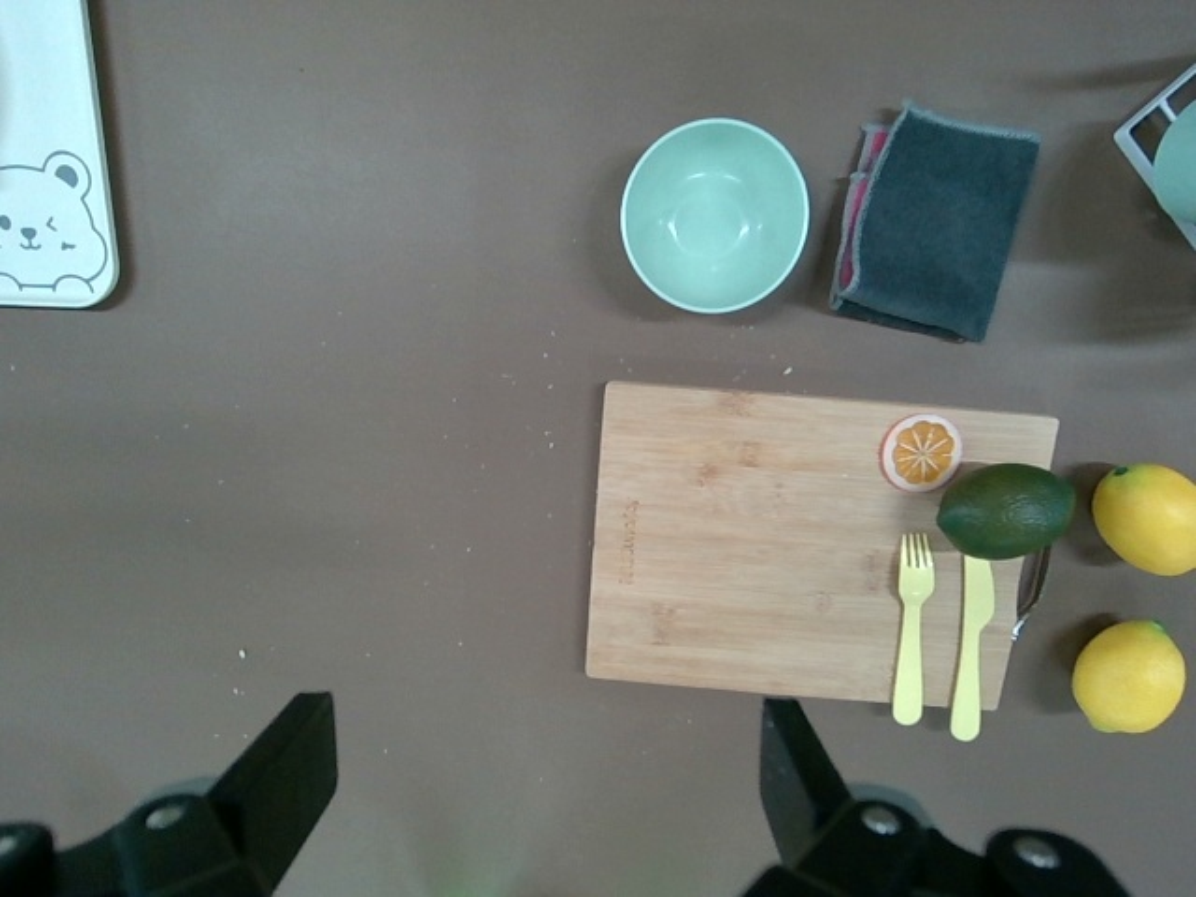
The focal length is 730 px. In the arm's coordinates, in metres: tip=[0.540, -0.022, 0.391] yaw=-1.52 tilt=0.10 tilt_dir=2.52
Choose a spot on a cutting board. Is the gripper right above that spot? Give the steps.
Cutting board: pixel (750, 522)
Going straight down, the gripper lands at: (614, 433)
Gap right in the image ≈ 0.102 m
Gap up in the image ≈ -0.068 m
Image right, in the arm's axes = (cos(yaw), sin(yaw)) = (cos(-1.52), sin(-1.52)) = (0.051, -0.999)
Image up, in the arm's axes = (-sin(yaw), cos(yaw)) = (0.999, 0.051)
Move = gap right × image right + gap up × image up = 0.102 × (0.051, -0.999) + (-0.068) × (0.999, 0.051) = (-0.063, -0.105) m
Target = tip + move = (0.540, -0.022) + (-0.063, -0.105) = (0.477, -0.127) m
Distance to move = √((-0.063)² + (-0.105)²) = 0.122 m
Lined up (within 0.02 m)? 0.122 ≥ 0.02, so no
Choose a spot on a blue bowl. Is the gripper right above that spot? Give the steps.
Blue bowl: pixel (716, 200)
Going straight down, the gripper lands at: (614, 433)
Gap right in the image ≈ 0.072 m
Gap up in the image ≈ 0.163 m
Image right, in the arm's axes = (cos(yaw), sin(yaw)) = (cos(-1.52), sin(-1.52)) = (0.051, -0.999)
Image up, in the arm's axes = (-sin(yaw), cos(yaw)) = (0.999, 0.051)
Move = gap right × image right + gap up × image up = 0.072 × (0.051, -0.999) + 0.163 × (0.999, 0.051) = (0.167, -0.064) m
Target = tip + move = (0.540, -0.022) + (0.167, -0.064) = (0.707, -0.086) m
Distance to move = √(0.167² + (-0.064)²) = 0.179 m
Lined up (within 0.02 m)? 0.179 ≥ 0.02, so no
